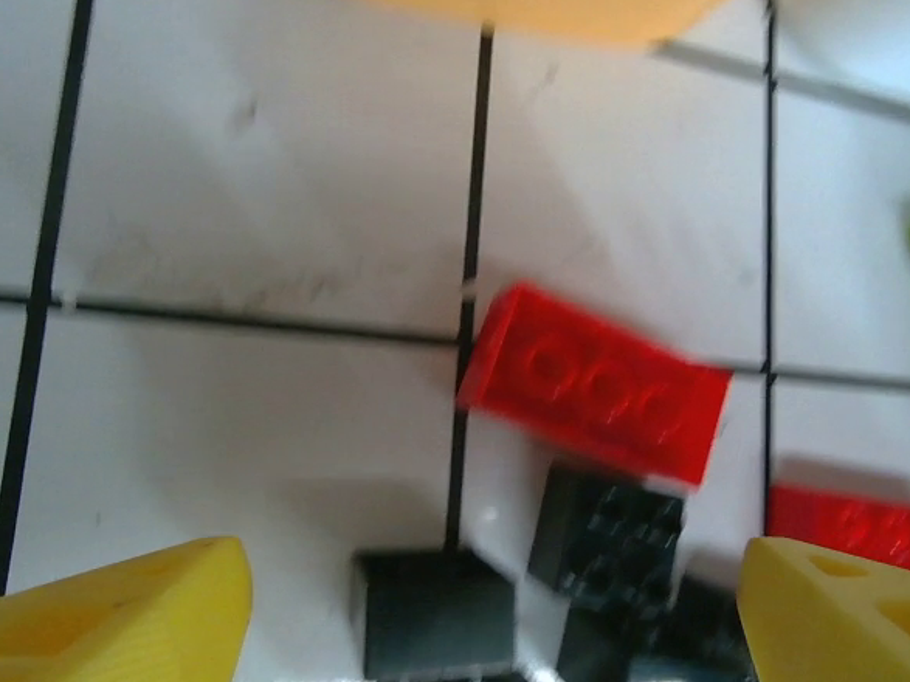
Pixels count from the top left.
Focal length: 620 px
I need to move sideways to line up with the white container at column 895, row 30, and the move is 12 cm to the right.
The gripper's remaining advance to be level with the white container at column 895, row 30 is 13 cm.
